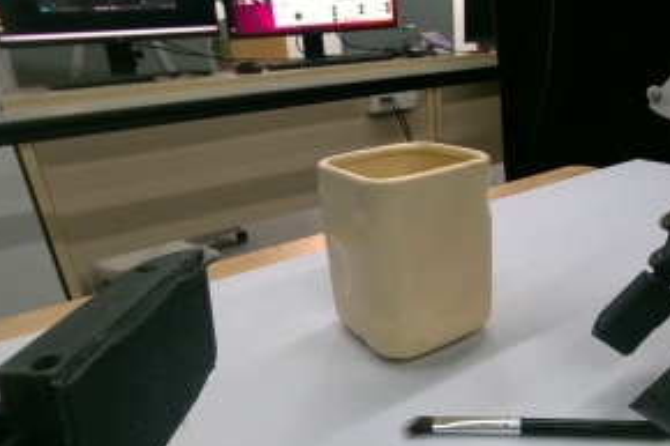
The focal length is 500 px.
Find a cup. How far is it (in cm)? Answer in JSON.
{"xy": [405, 190], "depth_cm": 24.7}
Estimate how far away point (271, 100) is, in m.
1.14
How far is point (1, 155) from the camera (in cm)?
111.8
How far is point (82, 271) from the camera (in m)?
1.31
